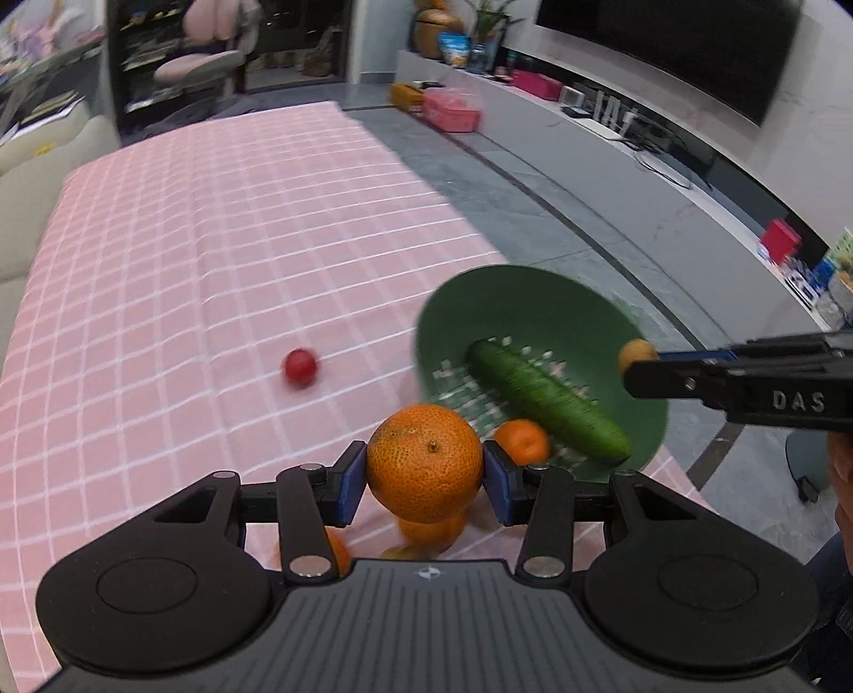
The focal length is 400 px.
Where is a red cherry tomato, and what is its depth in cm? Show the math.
Pixel: (300, 364)
Edges: (299, 348), (299, 386)
Size in pixels = 386 − 348 = 38 px
Real size ≈ 2.9 cm
Depth = focal length × real size ÷ size in pixels = 400 × 2.9 ÷ 38 = 30.5 cm
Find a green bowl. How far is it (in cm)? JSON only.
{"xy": [566, 328], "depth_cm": 34.8}
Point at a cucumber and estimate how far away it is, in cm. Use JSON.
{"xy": [534, 395], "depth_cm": 29.3}
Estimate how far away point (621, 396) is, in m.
0.310
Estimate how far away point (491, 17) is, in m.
1.571
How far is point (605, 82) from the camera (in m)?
1.376
